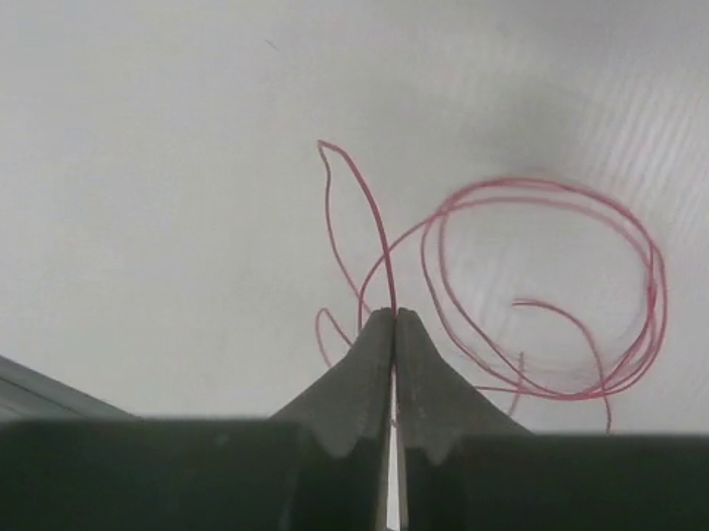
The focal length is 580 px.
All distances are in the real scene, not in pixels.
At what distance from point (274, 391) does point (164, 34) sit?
180 mm

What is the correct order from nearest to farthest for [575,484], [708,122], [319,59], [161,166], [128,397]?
[575,484], [708,122], [319,59], [161,166], [128,397]

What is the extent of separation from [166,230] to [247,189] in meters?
0.052

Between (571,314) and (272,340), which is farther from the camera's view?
(272,340)

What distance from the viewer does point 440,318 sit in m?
0.262

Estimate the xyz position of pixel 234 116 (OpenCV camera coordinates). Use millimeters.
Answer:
(-54, -67, 263)

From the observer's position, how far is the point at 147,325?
0.315 metres

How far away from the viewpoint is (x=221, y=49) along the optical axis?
0.255 metres

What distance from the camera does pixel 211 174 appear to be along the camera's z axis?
27.5cm

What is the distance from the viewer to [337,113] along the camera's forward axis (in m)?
0.248

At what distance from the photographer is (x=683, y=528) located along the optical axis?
29mm

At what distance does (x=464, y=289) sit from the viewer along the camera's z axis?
0.834 feet

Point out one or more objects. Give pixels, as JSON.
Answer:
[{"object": "pink-red wire", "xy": [542, 186]}]

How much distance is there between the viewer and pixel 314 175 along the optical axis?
0.852 ft

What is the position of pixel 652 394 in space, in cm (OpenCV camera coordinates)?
(13.1, 5.7, 24.3)

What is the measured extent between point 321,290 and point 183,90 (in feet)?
0.365

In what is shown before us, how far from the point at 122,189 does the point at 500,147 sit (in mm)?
185

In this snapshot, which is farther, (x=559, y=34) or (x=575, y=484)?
(x=559, y=34)
